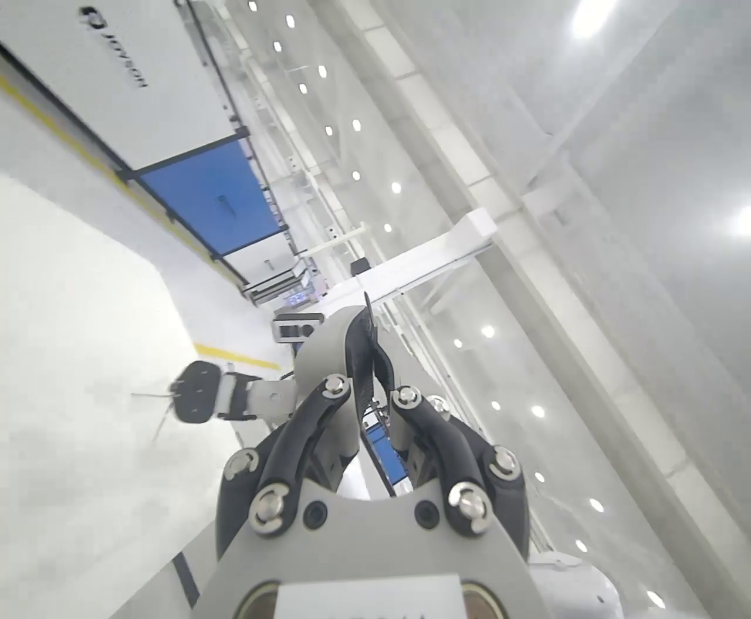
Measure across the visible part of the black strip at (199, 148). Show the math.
Real size ≈ 99.8 cm
Endpoints: (121, 178), (248, 130)
Size in pixels = sqrt((248 - 121)^2 + (178 - 130)^2) = 136 px
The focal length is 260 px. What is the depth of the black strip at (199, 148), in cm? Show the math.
Distance = focal length * real size / size in pixels = 260 * 99.8 / 136 = 190.8 cm
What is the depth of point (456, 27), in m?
2.65
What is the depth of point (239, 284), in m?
3.68
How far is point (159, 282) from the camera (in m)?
0.62
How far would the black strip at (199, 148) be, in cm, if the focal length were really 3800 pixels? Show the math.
Distance = focal length * real size / size in pixels = 3800 * 99.8 / 136 = 2788.5 cm
